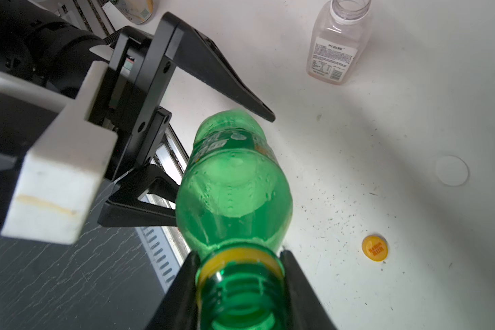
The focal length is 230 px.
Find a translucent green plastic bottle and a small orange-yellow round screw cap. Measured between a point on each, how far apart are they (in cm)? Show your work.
Translucent green plastic bottle: pixel (233, 199), depth ~ 9.7 cm
Small orange-yellow round screw cap: pixel (374, 244), depth ~ 31.4 cm
Gap across the image ~ 22.1 cm
Depth gap = 31.4 - 9.7 = 21.7 cm
Straight-line distance = sqrt(gap across the image**2 + depth gap**2) = sqrt(22.1**2 + 21.7**2) = 31.0 cm
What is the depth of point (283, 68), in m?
0.400
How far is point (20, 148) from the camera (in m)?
0.065
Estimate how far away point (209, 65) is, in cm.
12.7
